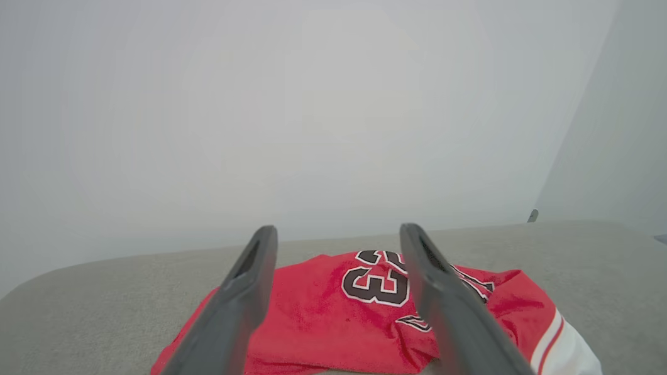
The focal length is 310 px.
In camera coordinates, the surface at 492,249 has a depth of 460 mm.
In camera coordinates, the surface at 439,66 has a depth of 533 mm.
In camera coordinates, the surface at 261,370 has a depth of 272 mm.
